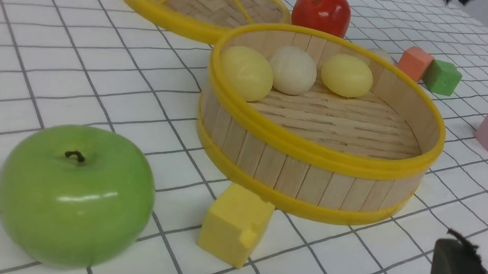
Since the orange cube seen at 416,60 won't move, the basket seen at 333,154 must go to the right in the image to meet it.
the depth move for the orange cube seen at 416,60 to reach the basket seen at 333,154, relative to the camera, is closer
Looking at the image, the orange cube seen at 416,60 is positioned relative to the basket seen at 333,154 in this vertical direction: up.
